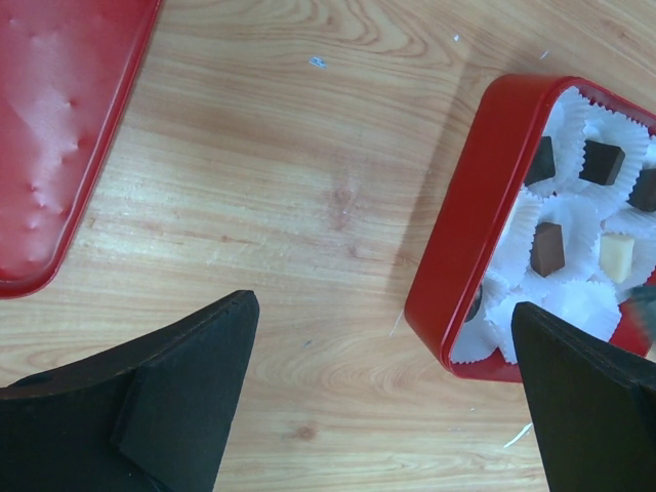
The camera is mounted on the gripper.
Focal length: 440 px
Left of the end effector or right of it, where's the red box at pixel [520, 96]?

In the photo, the red box at pixel [520, 96] is found to the right of the gripper.

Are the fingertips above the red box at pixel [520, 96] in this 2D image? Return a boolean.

False.

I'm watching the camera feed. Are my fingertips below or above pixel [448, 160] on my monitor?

The fingertips appear below pixel [448, 160] in the photo.

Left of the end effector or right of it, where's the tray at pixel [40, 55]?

In the photo, the tray at pixel [40, 55] is found to the left of the gripper.

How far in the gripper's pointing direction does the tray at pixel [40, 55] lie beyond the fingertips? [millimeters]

The gripper's remaining advance to be level with the tray at pixel [40, 55] is 100 mm.

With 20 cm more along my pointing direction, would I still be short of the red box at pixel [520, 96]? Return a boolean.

false

